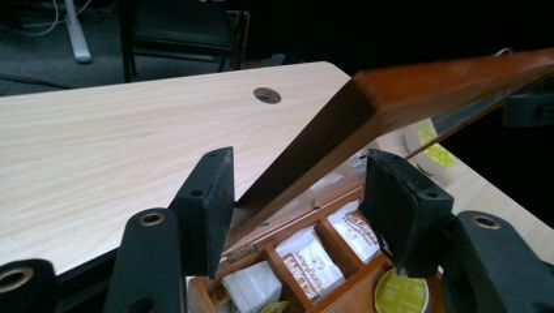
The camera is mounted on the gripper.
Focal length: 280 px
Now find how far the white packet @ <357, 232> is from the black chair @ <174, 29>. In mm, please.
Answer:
1032
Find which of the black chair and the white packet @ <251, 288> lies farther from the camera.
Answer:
black chair
